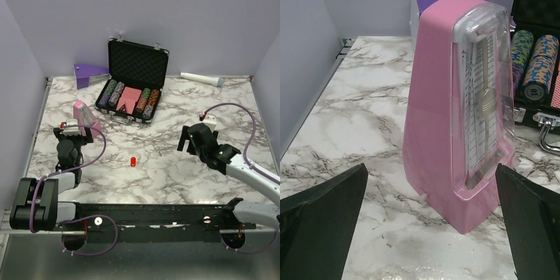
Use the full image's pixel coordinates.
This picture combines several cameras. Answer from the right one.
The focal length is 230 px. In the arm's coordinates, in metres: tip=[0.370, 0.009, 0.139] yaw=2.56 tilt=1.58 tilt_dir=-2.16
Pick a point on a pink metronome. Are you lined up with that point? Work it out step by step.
Pink metronome: at (431, 169)
Going straight down, the gripper lands at: (438, 235)
Offset right in the picture ≈ -0.004 m
Offset up in the picture ≈ 0.037 m
Picture right, in the arm's axes = (cos(yaw), sin(yaw)) = (cos(2.56), sin(2.56)) = (-0.836, 0.549)
Picture up, in the arm's axes = (-sin(yaw), cos(yaw)) = (-0.549, -0.836)
Move = offset right * picture right + offset up * picture up = -0.004 * (-0.836, 0.549) + 0.037 * (-0.549, -0.836) = (-0.017, -0.033) m
Target = tip + move = (0.370, 0.009) + (-0.017, -0.033) = (0.353, -0.024) m
Length of the move = sqrt((-0.017)^2 + (-0.033)^2) = 0.037 m
Lined up (within 0.02 m)? 0.037 >= 0.02, so no
